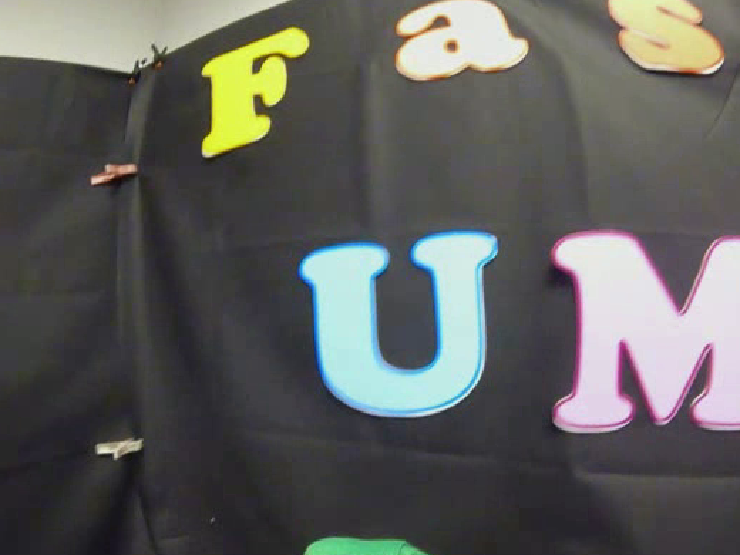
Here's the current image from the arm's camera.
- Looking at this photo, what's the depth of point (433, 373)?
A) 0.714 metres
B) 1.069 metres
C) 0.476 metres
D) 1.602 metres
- A
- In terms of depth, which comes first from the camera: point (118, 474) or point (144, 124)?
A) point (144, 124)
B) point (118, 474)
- B
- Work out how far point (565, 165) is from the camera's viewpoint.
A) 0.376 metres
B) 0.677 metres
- B
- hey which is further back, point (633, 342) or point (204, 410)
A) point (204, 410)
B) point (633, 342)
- A
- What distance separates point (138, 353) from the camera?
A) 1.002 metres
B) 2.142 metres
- A
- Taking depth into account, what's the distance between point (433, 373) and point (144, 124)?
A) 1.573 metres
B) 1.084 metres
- B
